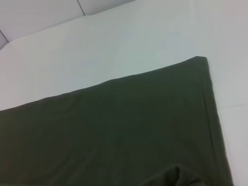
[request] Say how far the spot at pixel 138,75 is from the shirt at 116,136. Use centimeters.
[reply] 14.9 cm
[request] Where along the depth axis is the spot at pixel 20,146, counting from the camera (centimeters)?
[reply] 41.5 cm
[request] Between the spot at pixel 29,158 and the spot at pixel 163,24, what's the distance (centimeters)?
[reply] 42.4 cm
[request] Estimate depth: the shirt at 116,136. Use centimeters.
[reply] 34.2 cm
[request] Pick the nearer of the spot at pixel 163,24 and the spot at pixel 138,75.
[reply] The spot at pixel 138,75
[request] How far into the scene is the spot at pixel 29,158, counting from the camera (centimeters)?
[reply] 38.0 cm
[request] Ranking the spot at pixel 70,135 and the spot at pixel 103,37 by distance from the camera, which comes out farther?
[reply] The spot at pixel 103,37
